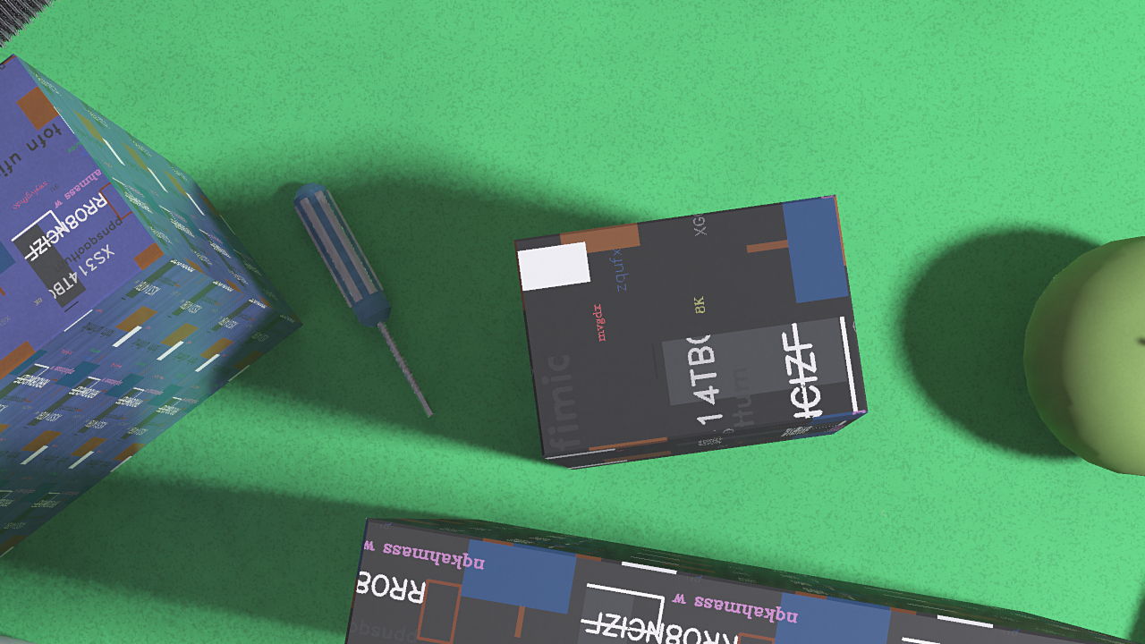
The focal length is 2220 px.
Determine the distance from the box @ (x=691, y=334) to the screwdriver @ (x=351, y=270). Answer in cm. Roughly is fine. Spell it out. -> twenty centimetres
how far away is the box @ (x=691, y=334) from the camera in this shot
Answer in cm. Roughly is fine. Spell it out. -> sixty-five centimetres
Figure out the depth difference between point (x=821, y=491) and the closer point (x=26, y=125)
Answer in cm. Roughly is fine. Spell it out. -> twenty centimetres
